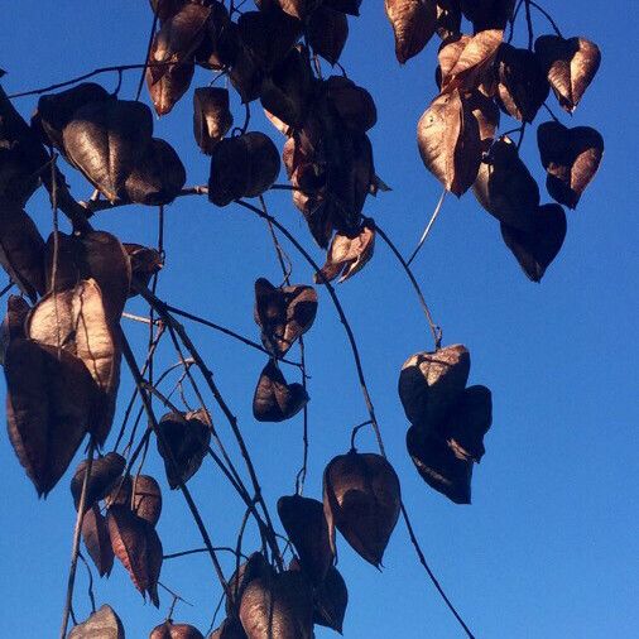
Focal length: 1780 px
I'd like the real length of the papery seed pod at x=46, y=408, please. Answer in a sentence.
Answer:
My estimate is 46 mm.
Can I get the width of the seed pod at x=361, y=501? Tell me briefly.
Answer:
About 31 mm, judging by the image.
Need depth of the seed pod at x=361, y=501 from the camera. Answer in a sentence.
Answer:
It's 710 mm away.
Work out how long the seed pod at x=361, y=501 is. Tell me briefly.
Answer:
About 47 mm.
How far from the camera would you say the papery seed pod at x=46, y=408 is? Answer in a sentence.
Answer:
Its depth is about 540 mm.
